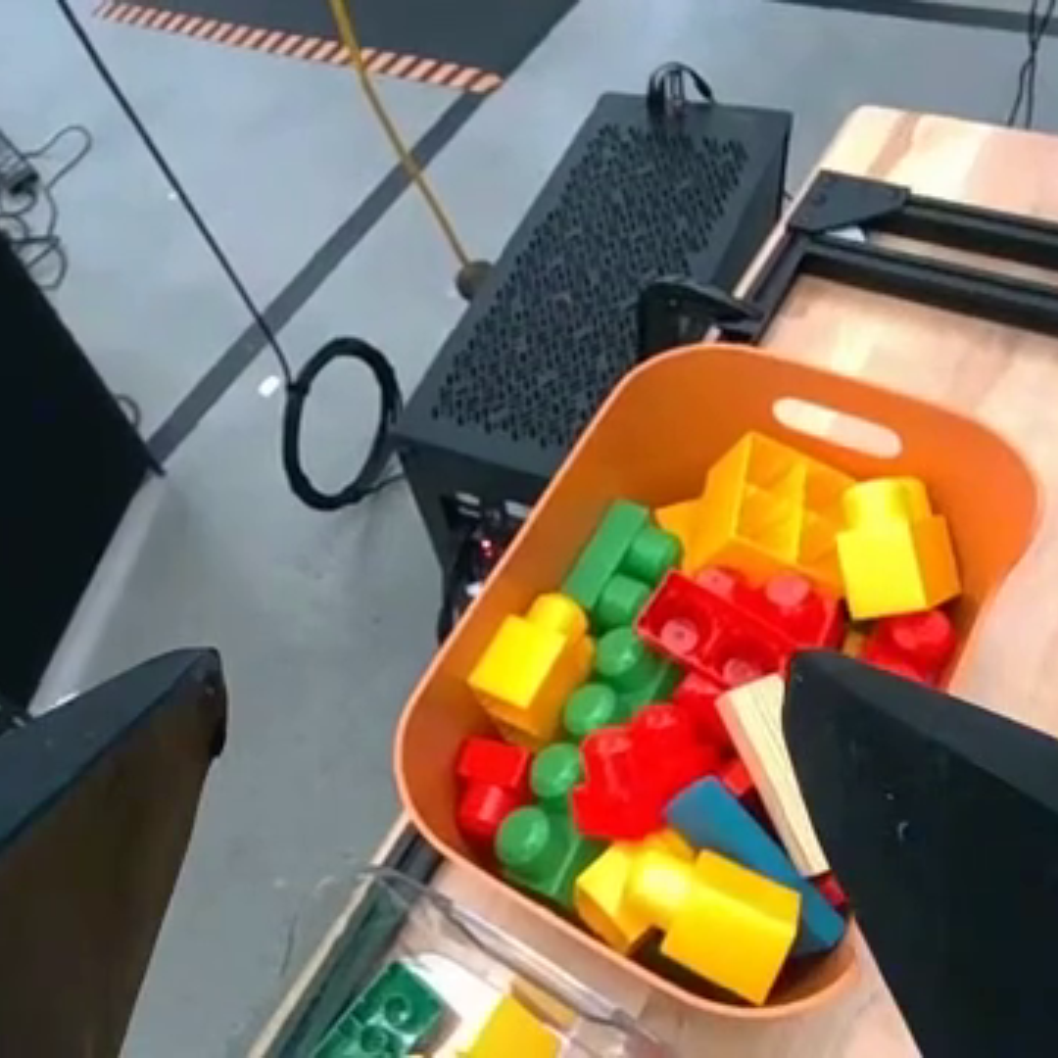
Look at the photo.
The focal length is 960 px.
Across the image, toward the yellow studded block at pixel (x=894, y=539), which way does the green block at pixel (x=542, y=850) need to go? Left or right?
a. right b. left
a
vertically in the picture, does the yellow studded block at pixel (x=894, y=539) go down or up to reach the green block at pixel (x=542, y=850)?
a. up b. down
b
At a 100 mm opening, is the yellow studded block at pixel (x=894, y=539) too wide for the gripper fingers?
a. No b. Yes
a
